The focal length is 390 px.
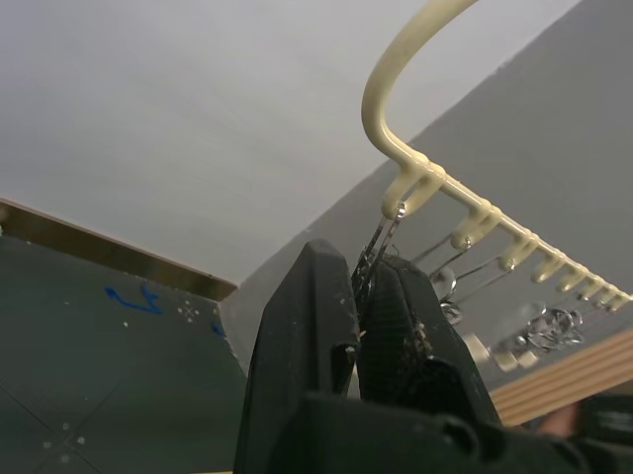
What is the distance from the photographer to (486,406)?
0.204 ft

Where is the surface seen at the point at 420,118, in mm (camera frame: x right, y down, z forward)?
(220, -242, 805)

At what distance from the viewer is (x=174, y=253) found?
900 mm

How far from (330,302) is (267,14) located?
2.032 ft

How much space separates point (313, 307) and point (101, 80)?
0.662 m

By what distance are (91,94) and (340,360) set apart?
684 millimetres

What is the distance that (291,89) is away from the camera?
688mm

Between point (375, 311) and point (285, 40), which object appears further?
point (285, 40)

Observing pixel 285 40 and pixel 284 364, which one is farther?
pixel 285 40

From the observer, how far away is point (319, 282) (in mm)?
73

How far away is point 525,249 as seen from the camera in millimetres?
134

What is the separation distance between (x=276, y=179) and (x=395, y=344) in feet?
2.535

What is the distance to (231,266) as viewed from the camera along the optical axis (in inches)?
38.74

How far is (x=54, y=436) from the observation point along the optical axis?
0.557 m

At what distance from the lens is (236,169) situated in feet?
2.580

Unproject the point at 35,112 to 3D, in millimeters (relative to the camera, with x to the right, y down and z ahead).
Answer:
(-429, -190, 593)

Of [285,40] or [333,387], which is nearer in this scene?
[333,387]
